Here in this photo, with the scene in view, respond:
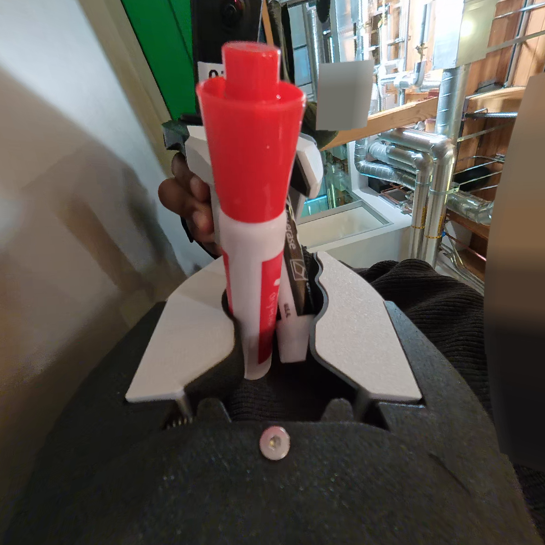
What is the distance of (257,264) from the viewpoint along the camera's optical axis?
6.8 cm

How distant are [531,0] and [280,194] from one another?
373.0 centimetres

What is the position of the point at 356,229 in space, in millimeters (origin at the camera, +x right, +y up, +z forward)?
(1250, 646, 3672)

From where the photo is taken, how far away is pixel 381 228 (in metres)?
3.257

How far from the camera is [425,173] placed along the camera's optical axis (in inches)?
99.05

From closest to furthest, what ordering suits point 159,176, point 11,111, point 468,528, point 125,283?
point 468,528, point 11,111, point 125,283, point 159,176

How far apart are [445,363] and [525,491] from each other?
22.7cm

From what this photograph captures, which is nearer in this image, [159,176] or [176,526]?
[176,526]

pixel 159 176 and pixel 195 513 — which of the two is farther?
pixel 159 176

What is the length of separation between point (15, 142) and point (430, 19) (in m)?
3.355

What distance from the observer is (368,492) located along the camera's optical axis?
43 mm

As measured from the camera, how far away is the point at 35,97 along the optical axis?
11.9cm

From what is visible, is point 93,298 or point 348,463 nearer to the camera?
point 348,463

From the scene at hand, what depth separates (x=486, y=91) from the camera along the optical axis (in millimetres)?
2486

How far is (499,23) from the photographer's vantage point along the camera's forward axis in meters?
2.243

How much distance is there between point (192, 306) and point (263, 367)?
0.130 ft

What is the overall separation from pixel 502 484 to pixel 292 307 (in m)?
0.067

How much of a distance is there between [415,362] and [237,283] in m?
0.055

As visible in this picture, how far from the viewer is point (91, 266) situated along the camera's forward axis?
0.123 metres

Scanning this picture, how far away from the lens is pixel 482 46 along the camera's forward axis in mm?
1949

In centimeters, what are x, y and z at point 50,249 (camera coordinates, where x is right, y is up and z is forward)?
(-9.0, 1.0, 10.4)

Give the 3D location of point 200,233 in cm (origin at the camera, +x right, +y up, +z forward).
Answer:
(-5.2, 2.8, 18.4)

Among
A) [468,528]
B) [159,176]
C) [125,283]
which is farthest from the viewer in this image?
[159,176]
